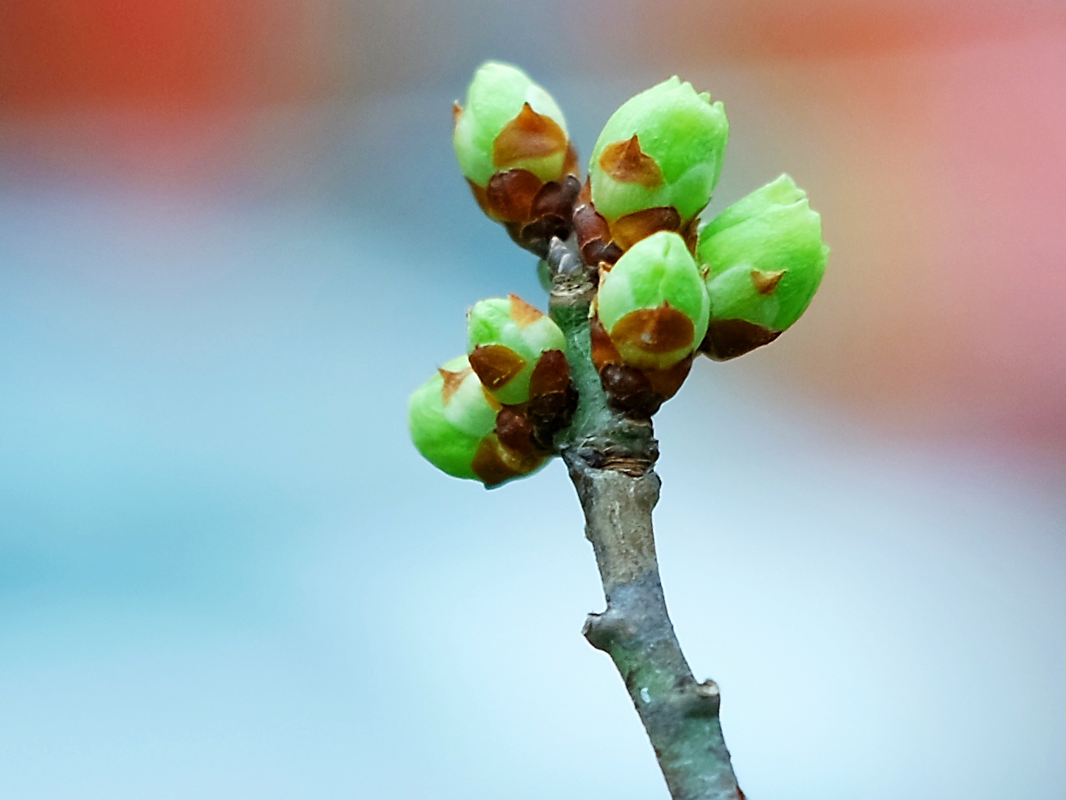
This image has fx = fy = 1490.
width of the cluster of buds at [624, 267]? No need to be exact. Don't use digits.
Two centimetres.
Where along the depth axis is the green flower bud at [760, 267], counting from the camera? No need to be exact. Don't use digits.
Seven centimetres.
Work out how far the cluster of buds at [624, 267] is from the camera's viewpoint. No need to be exact. Don't use digits.
Six centimetres.
